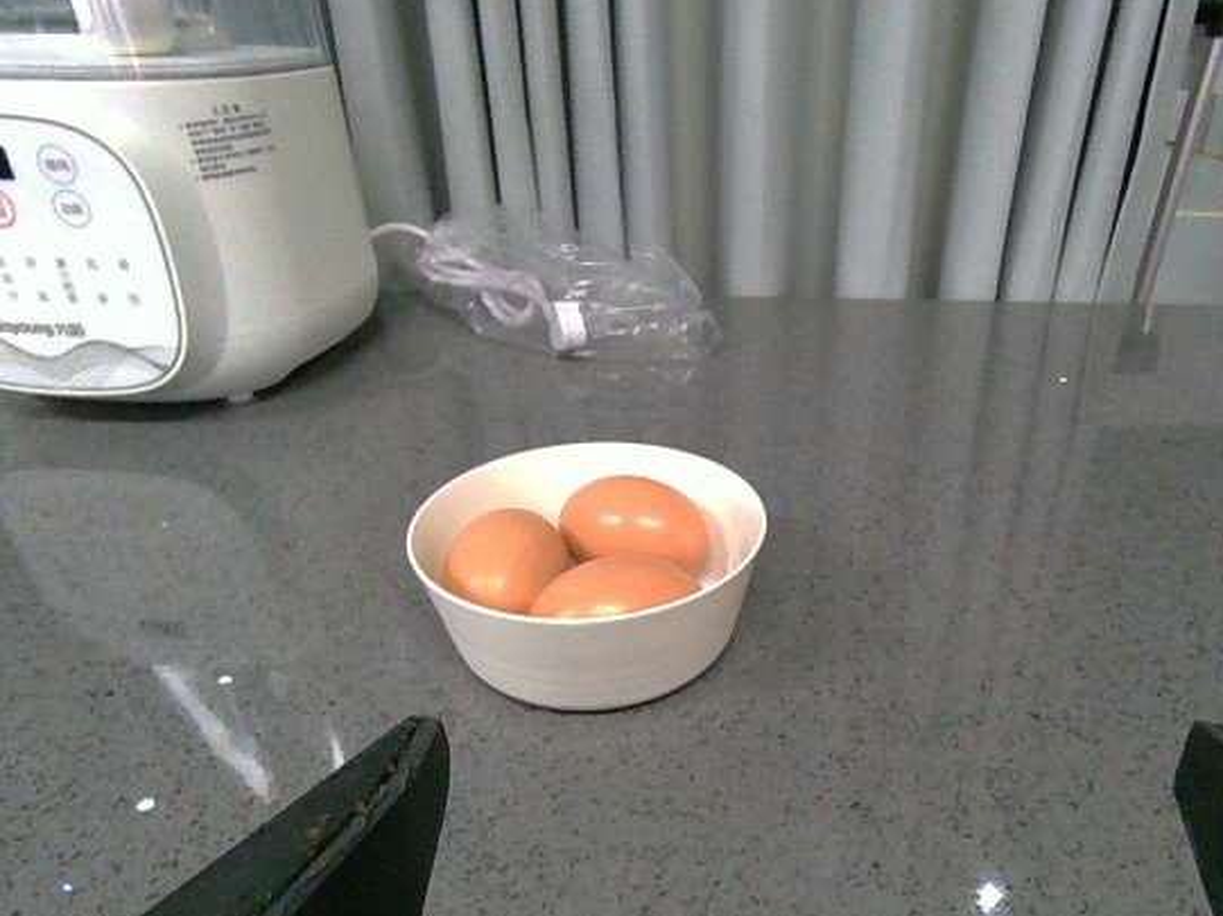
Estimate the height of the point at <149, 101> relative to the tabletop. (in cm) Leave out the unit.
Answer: 16.0
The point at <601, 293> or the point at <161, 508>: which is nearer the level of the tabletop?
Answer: point at <161, 508>
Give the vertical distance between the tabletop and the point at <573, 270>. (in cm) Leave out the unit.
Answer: 4.3
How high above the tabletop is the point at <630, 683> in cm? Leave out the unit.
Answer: 1.6
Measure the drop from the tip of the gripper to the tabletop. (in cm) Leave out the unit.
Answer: 12.7
